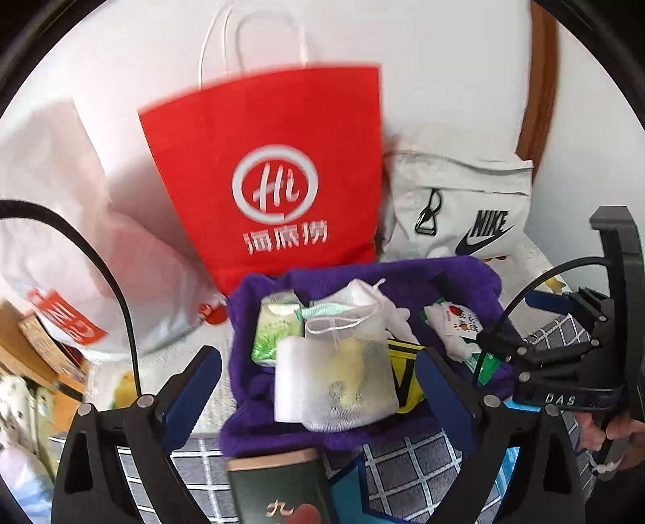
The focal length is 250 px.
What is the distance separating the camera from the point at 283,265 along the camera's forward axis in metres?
0.31

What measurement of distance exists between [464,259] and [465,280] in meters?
0.03

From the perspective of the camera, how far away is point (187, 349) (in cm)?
28.6

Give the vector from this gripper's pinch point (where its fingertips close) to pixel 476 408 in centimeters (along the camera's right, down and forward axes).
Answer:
(5.3, 0.8, -6.8)

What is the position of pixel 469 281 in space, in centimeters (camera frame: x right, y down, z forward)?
(21.6, 0.1, 30.6)

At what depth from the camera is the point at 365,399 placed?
0.631 feet

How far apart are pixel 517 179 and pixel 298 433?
0.49m

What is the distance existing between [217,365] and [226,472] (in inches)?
4.97

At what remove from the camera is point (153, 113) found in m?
0.15

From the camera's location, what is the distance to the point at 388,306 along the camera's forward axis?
0.865 feet

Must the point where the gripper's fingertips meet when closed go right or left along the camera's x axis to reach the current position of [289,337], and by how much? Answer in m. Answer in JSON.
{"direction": "left", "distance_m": 0.027}

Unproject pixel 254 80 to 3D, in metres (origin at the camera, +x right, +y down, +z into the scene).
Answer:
(-0.053, -0.166, 0.152)

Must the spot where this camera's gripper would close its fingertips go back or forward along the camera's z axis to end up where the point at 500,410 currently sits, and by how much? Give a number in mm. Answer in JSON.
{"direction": "back", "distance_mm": 73}

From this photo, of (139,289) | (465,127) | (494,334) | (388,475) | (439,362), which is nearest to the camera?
(439,362)

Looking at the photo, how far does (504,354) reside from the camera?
13.3 centimetres

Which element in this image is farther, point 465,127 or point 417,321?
point 465,127

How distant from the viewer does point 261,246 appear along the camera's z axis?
28.3 centimetres

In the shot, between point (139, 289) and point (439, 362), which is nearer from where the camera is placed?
point (439, 362)

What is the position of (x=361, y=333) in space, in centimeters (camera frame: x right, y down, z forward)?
(3.9, 4.8, 21.7)

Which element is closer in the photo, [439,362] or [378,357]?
[439,362]

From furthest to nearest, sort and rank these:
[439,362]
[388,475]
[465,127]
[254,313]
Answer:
[465,127], [254,313], [388,475], [439,362]

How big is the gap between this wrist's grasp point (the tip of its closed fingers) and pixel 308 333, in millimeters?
100

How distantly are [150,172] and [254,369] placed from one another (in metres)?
0.30

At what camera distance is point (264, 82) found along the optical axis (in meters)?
0.15

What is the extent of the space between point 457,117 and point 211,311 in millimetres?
539

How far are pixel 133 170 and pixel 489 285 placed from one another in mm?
527

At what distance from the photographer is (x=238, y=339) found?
25.9 centimetres
